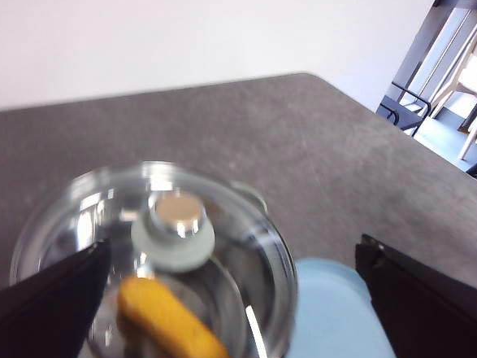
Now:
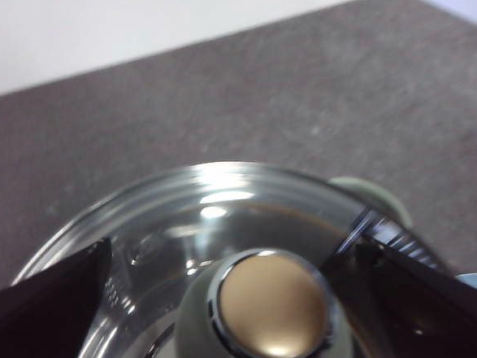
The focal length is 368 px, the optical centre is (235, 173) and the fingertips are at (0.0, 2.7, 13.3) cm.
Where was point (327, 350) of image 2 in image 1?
[200, 228]
